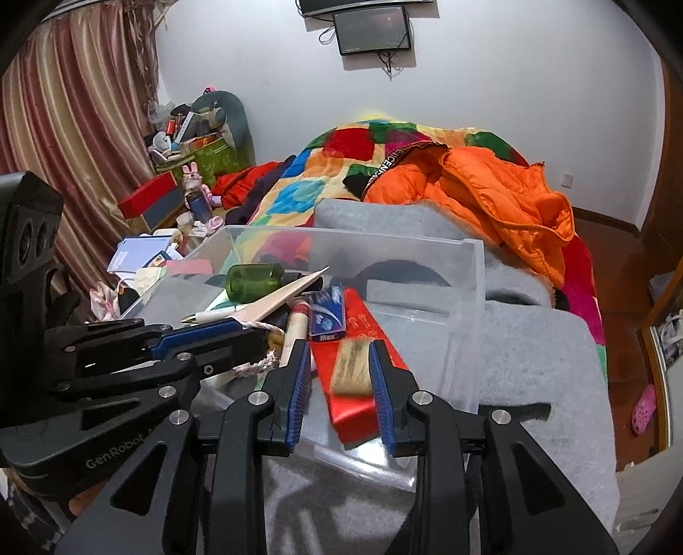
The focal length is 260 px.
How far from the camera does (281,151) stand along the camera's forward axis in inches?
66.89

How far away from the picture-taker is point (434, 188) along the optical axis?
1.252ft

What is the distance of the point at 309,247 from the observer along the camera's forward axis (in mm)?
239

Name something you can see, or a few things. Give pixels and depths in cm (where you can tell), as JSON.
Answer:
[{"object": "orange jacket", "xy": [483, 188], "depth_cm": 31.8}, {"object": "grey blanket", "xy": [534, 350], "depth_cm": 16.3}, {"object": "tan eraser", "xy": [351, 368], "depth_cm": 14.9}, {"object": "red packet", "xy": [354, 410], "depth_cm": 13.4}, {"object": "clear plastic box", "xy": [354, 235]}]

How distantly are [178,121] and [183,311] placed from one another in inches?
77.57

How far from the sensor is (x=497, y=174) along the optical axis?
1.137 ft

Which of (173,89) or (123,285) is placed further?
(173,89)

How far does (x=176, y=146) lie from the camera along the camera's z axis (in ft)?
4.679

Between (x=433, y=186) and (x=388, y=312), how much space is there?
26.8 cm

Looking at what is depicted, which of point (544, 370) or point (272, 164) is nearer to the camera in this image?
point (544, 370)

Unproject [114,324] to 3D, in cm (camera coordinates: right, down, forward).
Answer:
(-14.0, 2.6, 12.0)

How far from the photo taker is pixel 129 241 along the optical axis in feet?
2.537

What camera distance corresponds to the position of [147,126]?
1369 mm

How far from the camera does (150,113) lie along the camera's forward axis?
52.44 inches

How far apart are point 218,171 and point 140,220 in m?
0.709

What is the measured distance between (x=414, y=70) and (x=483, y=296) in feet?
5.169

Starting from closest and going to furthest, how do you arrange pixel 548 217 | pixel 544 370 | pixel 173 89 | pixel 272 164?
pixel 544 370, pixel 548 217, pixel 272 164, pixel 173 89

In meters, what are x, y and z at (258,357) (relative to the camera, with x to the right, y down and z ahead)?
(-0.043, 0.042, 0.139)
